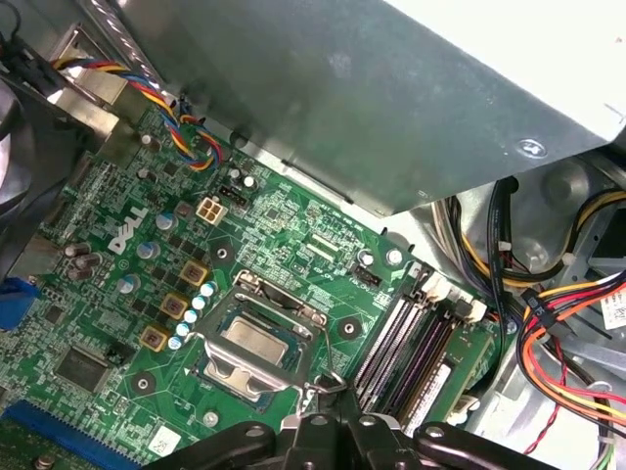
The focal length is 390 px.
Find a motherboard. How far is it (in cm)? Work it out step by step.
Location: (179, 271)
Edges: (39, 291), (453, 285)
Span in the image = sqrt((453 - 39)^2 + (291 - 285)^2) = 414 px
Actual span: about 20.3 cm
Distance from the camera = focal length * actual span / span in the image = 390 * 20.3 / 414 = 19.1 cm
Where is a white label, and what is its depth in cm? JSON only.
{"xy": [166, 440], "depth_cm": 19.1}
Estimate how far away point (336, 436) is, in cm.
9.5
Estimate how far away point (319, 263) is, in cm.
20.1
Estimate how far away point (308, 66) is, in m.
0.10
